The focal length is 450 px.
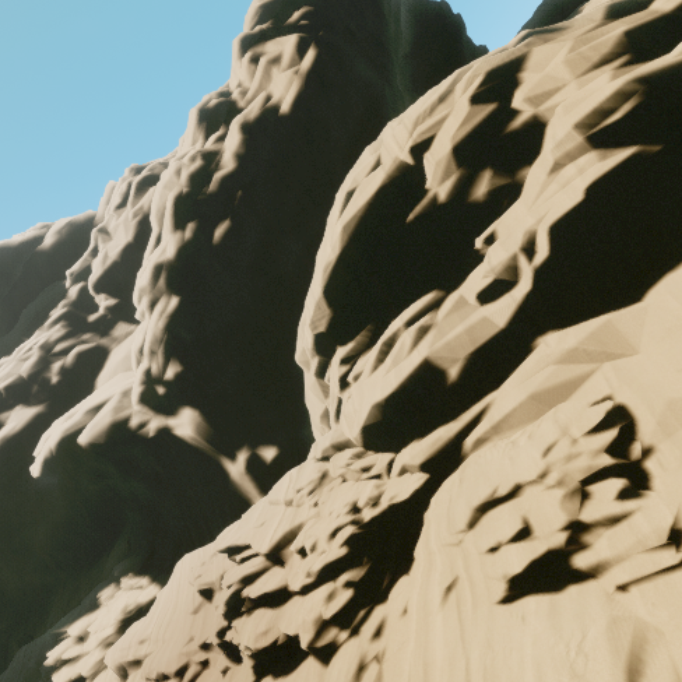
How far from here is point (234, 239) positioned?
106ft

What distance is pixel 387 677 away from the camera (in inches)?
404

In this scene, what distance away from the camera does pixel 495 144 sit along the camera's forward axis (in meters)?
13.8

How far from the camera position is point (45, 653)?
31.3 metres

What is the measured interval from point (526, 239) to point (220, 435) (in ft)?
79.8

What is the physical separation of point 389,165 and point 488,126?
3867 millimetres

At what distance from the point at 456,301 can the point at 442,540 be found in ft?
23.0

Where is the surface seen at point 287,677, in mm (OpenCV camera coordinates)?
(-1446, 8922, 12345)

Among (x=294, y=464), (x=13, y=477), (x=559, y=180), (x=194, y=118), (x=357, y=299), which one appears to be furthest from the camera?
(x=13, y=477)

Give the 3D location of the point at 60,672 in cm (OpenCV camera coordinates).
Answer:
(-1662, 1956, 2726)

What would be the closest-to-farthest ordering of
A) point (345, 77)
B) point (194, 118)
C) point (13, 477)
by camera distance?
1. point (345, 77)
2. point (194, 118)
3. point (13, 477)

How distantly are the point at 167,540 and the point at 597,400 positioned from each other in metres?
31.5

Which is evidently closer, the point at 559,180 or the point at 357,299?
the point at 559,180

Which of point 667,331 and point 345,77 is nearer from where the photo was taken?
point 667,331

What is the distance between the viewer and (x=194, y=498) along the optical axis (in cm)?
3139

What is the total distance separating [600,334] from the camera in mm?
11367

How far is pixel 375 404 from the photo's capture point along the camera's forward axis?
586 inches

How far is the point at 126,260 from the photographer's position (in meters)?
51.5

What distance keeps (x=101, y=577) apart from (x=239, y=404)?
1649 cm

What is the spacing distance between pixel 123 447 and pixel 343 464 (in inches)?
969

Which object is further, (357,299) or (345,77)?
(345,77)

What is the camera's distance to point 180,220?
35.2 meters

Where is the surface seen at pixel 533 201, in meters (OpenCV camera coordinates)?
(5.51, -4.03, 12.72)
